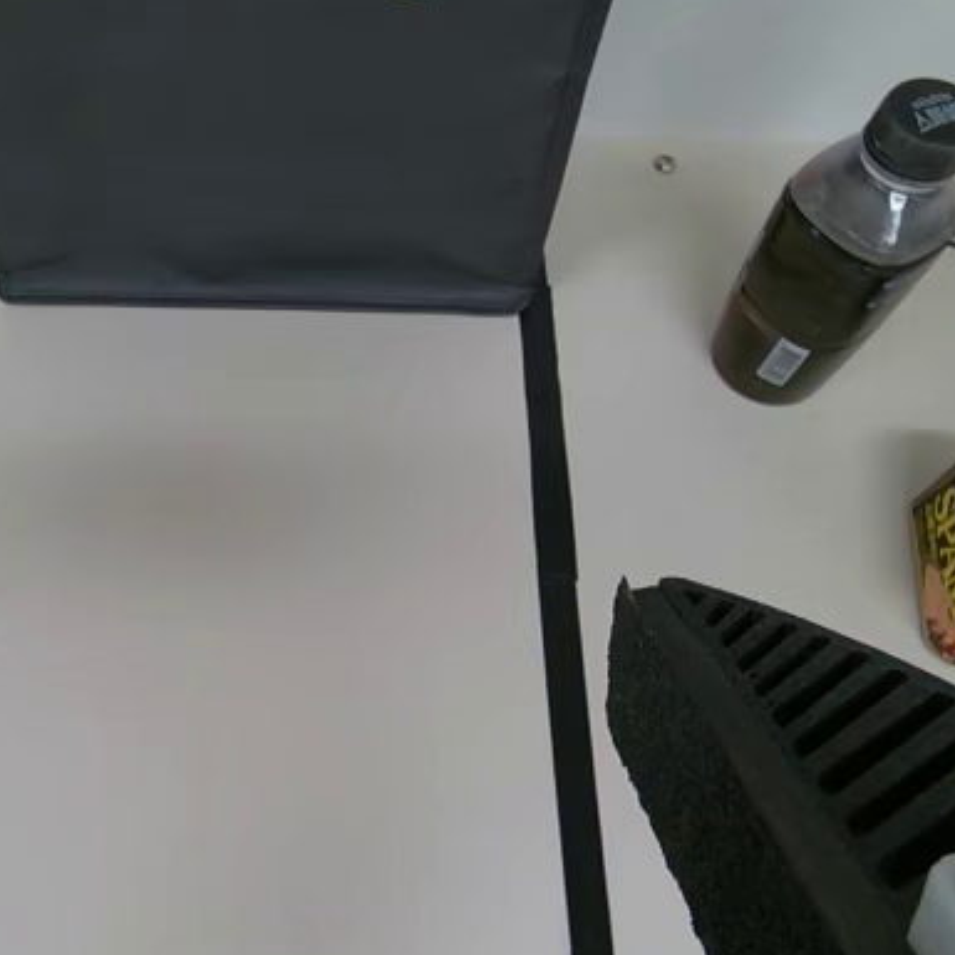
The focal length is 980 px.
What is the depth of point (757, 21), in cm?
53.5
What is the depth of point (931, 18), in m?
0.533
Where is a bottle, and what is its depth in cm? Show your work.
Pixel: (871, 212)
Endpoints: (787, 184), (907, 288)
Span in the image = √((907 − 787)² + (288 − 184)²) = 159 px
Real span ≈ 7.0 cm
Depth = focal length × real span / span in the image = 980 × 7.0 / 159 = 43.1 cm
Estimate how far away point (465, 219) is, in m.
0.482
